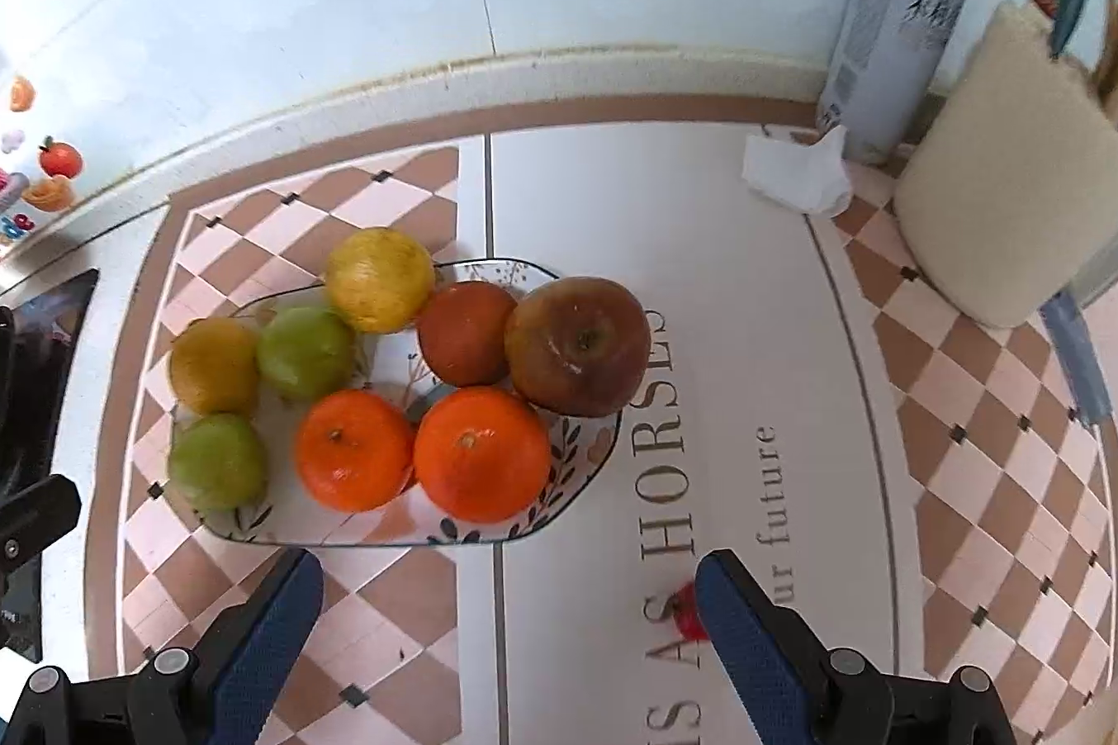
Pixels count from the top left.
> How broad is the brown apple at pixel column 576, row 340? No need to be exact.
6cm
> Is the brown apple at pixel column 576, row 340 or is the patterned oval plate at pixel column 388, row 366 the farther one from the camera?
the patterned oval plate
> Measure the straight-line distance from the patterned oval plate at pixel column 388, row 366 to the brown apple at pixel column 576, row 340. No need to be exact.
14cm
